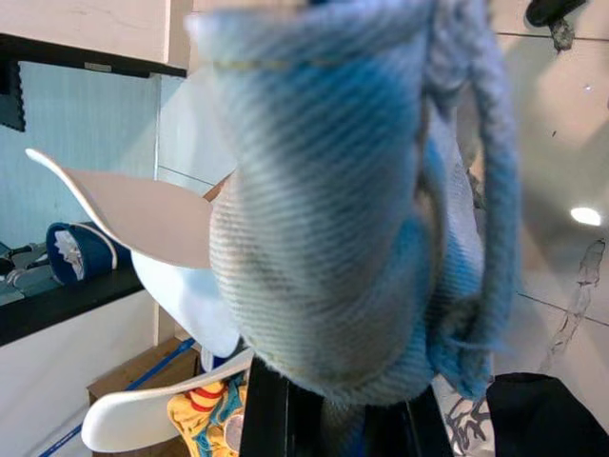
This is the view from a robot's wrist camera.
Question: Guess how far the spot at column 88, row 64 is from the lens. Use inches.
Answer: 40 inches

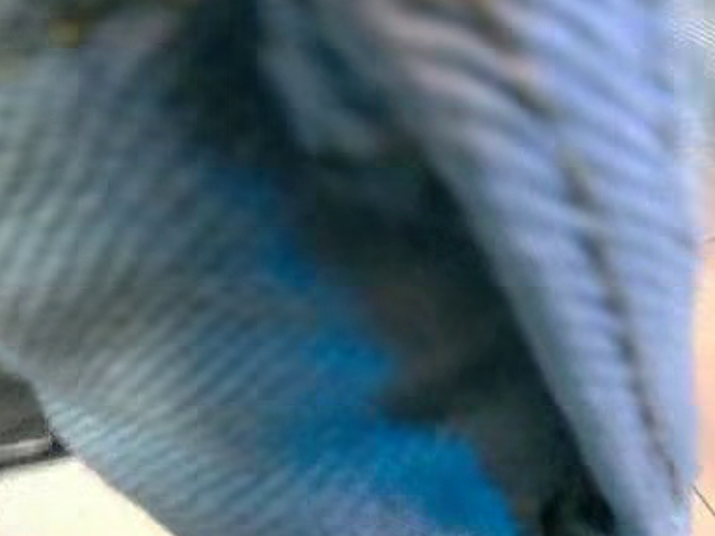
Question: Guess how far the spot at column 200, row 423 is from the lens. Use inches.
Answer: 2 inches

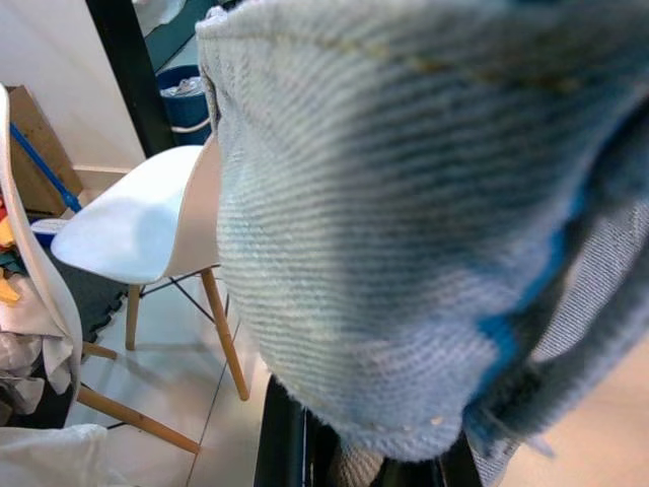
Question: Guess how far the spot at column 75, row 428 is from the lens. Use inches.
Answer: 13 inches

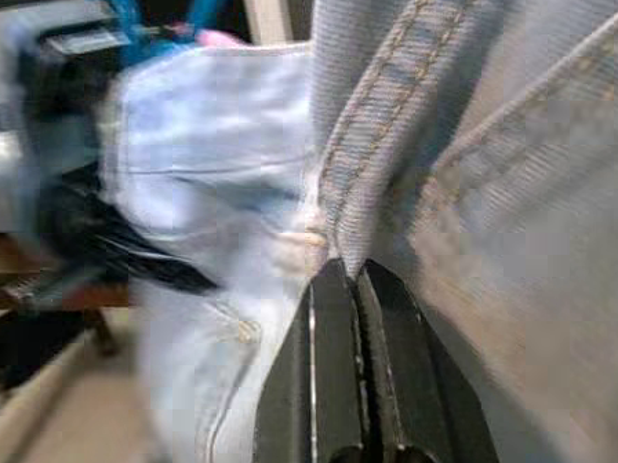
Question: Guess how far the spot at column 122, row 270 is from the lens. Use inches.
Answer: 9 inches

